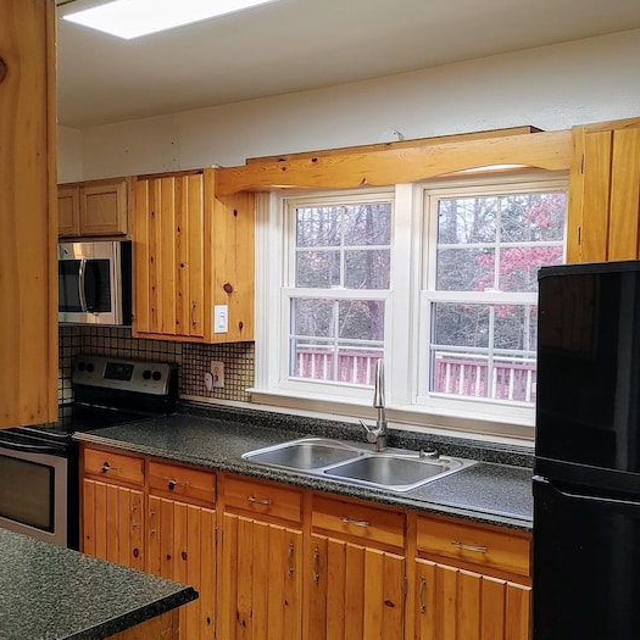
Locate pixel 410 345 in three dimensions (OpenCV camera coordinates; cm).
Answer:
(38, 11, 318)

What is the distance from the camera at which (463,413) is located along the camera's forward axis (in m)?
2.98

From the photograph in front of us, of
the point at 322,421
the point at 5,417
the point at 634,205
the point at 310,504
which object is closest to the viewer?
the point at 5,417

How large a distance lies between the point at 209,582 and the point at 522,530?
53.3 inches

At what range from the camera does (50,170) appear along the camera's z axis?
3.90ft

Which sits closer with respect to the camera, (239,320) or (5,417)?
(5,417)

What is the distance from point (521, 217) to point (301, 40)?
106 centimetres

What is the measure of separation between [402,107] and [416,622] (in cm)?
198

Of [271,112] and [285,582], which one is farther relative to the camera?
[271,112]

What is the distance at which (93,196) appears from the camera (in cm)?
381

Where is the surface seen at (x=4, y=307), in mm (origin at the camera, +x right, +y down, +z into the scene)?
(-474, -18, 1143)

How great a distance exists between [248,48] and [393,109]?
2.18 ft

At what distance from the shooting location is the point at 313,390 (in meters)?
3.52

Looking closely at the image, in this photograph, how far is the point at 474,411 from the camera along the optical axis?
119 inches

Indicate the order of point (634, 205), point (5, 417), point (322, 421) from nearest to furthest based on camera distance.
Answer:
point (5, 417)
point (634, 205)
point (322, 421)

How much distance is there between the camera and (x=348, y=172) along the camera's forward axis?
9.80 ft

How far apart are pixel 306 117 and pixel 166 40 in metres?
0.84

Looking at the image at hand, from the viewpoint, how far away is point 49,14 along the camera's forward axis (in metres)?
1.17

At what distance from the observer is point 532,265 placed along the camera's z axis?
2.90 metres

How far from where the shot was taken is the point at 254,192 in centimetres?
357

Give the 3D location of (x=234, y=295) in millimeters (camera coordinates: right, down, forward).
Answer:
(-397, -113, 3520)

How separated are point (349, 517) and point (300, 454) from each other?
26.1 inches

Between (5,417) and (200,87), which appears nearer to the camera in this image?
(5,417)
